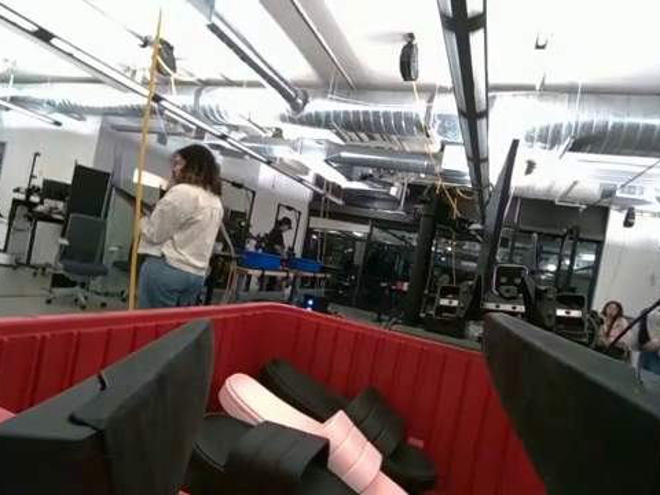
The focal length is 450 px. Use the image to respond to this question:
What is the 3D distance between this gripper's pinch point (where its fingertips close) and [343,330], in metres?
0.569

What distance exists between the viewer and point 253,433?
1.317 ft

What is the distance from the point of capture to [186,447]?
0.290 feet

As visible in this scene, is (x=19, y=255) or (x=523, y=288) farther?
(x=19, y=255)

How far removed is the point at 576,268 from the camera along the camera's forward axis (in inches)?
219.63

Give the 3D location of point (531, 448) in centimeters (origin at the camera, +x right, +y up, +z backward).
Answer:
(4.0, -4.0, -9.0)

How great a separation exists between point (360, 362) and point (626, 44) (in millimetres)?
3974

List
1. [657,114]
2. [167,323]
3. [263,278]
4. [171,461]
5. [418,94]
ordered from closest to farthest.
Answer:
[171,461]
[167,323]
[657,114]
[418,94]
[263,278]

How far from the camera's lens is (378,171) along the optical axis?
241.95 inches

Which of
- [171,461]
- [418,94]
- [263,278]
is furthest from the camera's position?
[263,278]

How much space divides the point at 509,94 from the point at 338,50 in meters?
1.682

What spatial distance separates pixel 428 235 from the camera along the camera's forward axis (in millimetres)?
1324

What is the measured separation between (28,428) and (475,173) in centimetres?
499.2

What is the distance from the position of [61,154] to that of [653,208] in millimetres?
7492

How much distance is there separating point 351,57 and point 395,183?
7.029 ft

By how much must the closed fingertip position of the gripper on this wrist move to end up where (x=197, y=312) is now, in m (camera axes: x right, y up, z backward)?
(-0.158, -0.055, -0.397)

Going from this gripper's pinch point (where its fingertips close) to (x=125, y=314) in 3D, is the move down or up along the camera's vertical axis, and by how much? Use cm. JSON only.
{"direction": "down", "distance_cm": 4.1}

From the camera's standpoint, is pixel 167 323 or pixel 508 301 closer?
pixel 167 323

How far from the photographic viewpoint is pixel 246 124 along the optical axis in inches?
226.12

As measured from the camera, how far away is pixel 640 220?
554.9 centimetres

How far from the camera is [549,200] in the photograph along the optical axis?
224.74 inches

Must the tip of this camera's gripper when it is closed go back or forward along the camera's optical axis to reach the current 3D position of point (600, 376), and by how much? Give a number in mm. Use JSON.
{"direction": "back", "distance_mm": 35}

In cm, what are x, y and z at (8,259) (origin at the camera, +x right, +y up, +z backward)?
(-422.6, -15.2, -558.8)

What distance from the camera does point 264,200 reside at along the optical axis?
606.1cm

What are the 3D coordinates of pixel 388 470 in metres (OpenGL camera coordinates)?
(0.068, -0.261, -0.520)

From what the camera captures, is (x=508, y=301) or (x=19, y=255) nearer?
(x=508, y=301)

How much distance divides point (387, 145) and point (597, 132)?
234.1 cm
